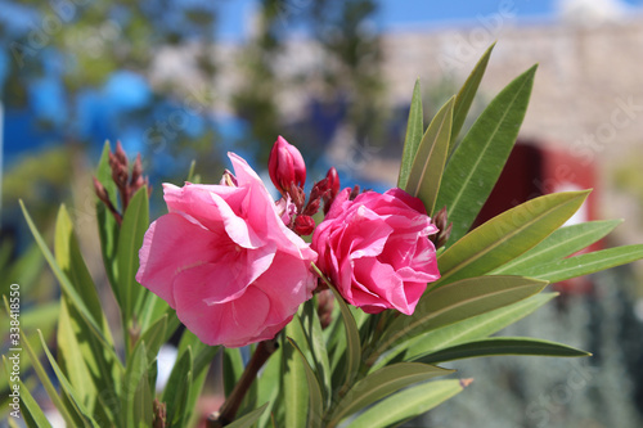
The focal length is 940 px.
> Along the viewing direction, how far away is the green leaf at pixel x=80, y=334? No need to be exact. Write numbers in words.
Thirty-five centimetres.
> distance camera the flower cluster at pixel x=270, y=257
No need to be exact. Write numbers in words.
Twenty-six centimetres.
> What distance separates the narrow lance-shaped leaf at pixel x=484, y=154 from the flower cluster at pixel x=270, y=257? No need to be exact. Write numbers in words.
Eight centimetres.
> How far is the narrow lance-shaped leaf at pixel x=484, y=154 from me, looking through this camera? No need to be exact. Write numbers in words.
Thirty centimetres.
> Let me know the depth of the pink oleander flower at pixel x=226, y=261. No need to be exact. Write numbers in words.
Twenty-seven centimetres.
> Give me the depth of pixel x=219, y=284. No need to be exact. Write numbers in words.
Twenty-seven centimetres.
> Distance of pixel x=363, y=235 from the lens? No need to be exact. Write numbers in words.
Twenty-seven centimetres.
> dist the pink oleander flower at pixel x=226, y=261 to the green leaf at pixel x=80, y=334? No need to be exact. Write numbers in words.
Eleven centimetres.
